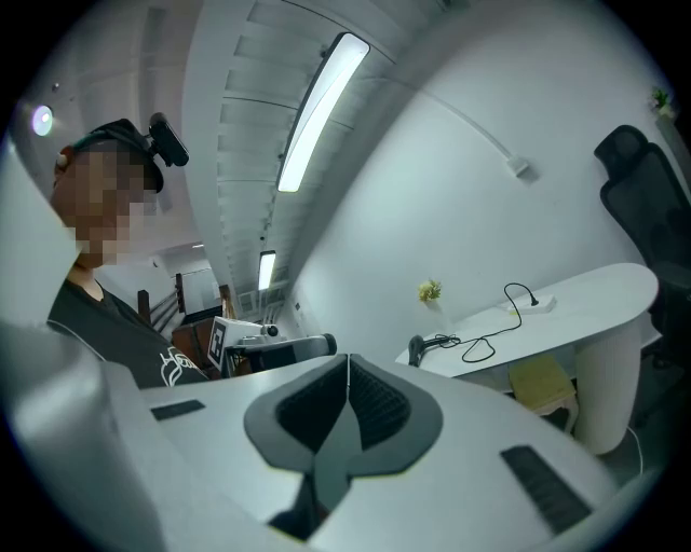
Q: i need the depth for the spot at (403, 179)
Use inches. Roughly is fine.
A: approx. 42 inches
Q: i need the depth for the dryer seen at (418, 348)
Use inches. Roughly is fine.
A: approx. 30 inches
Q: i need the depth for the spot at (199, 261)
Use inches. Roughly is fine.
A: approx. 128 inches
